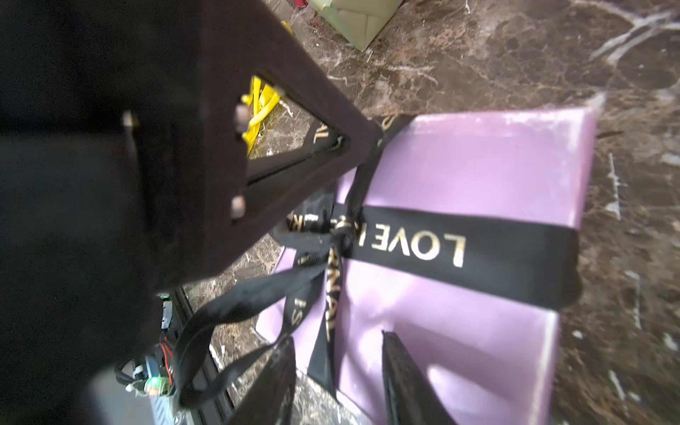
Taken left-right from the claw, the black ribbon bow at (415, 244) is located 1.2 in to the right.
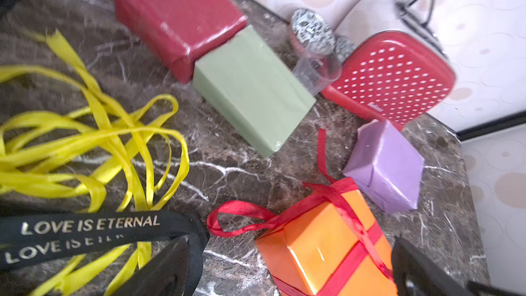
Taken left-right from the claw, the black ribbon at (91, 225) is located 8.7 in to the left.
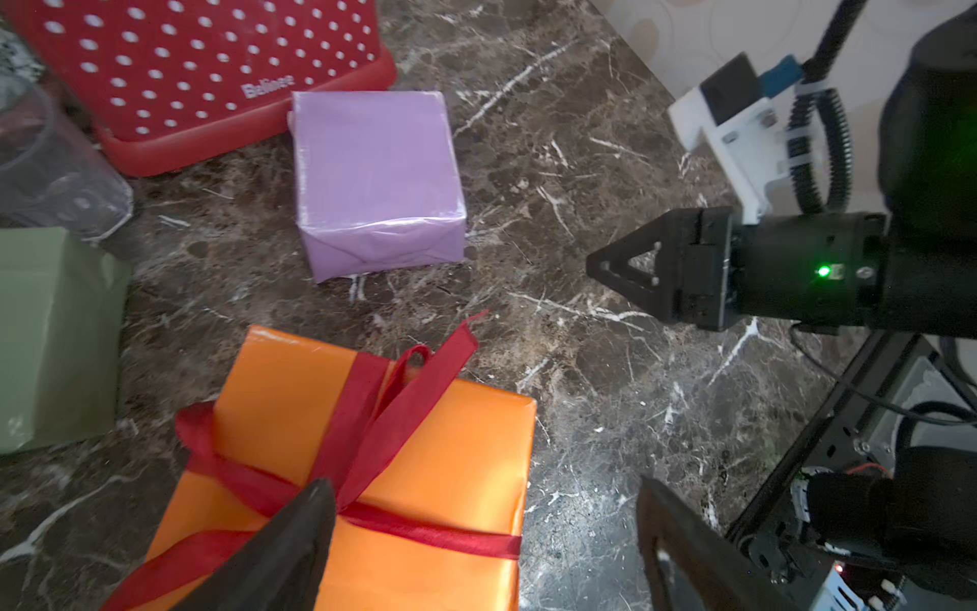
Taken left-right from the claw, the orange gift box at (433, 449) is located 1.1 in to the left.
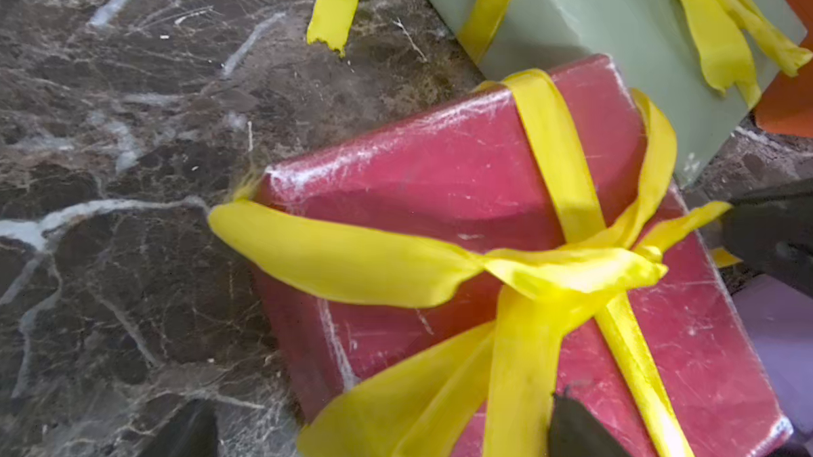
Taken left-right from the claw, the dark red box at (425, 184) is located 0.5 in to the right.
